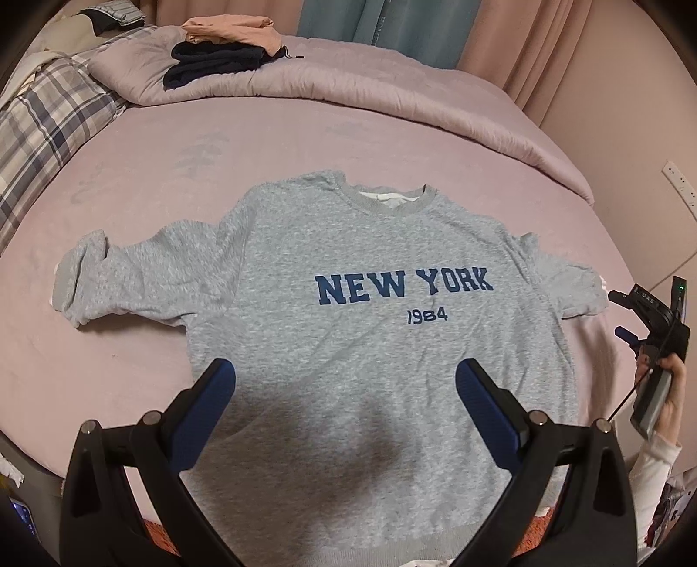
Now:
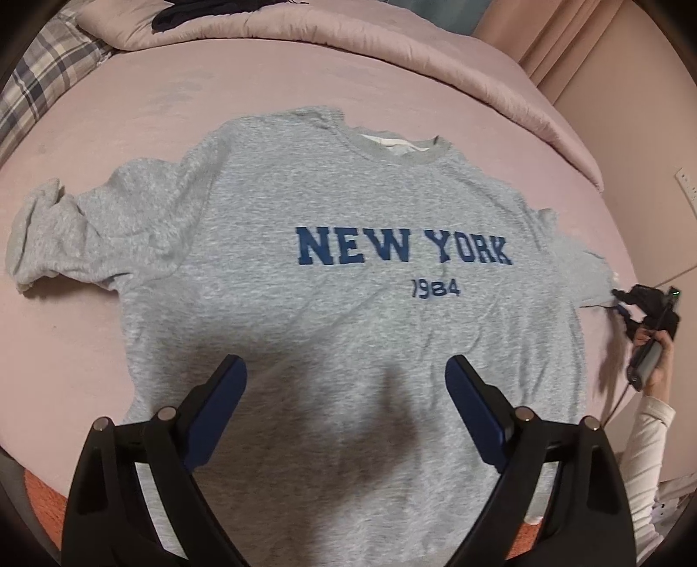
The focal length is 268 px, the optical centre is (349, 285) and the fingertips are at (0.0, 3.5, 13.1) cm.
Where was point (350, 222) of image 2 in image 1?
[357, 269]
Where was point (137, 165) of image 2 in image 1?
[181, 226]
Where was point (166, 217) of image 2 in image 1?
[214, 271]
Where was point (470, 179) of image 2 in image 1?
[454, 221]
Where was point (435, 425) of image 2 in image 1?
[431, 419]
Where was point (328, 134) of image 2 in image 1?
[334, 195]
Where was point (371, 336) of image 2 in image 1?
[377, 355]
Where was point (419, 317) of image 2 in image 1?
[414, 339]
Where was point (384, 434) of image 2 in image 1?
[391, 426]
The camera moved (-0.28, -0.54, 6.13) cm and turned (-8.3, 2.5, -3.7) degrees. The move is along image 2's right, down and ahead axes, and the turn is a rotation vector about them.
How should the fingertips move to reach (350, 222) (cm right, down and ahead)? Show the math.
In image 1: (357, 269)
Lens distortion: small
With the camera's turn undone = (357, 269) rotated by (8.3, -2.5, 3.7) degrees = (348, 230)
Disparity in y = 230 - 222 = 8 px, too small to triangulate
Depth by eye ≈ 20.8 cm
Right of the camera = (x - centre x) * depth / focal length = (350 - 349) * 20.8 / 268 = 0.1 cm
Down from the camera = (y - centre y) * depth / focal length = (222 - 285) * 20.8 / 268 = -4.9 cm
Offset = (right, down, depth) - fingertips = (0.1, -4.9, 20.8) - (0.0, 3.5, 13.1) = (0.1, -8.4, 7.7) cm
If I closed now, would that point be between the fingertips? no
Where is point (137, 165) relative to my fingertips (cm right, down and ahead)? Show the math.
In image 1: (181, 226)
Lens distortion: too large to triangulate
Depth by eye ≈ 15.4 cm
Right of the camera ≈ -17.8 cm
Down from the camera ≈ -10.1 cm
Offset = (right, down, depth) - fingertips = (-17.8, -10.1, 15.4) - (0.0, 3.5, 13.1) = (-17.8, -13.6, 2.3) cm
If I closed now, would that point be between the fingertips? no
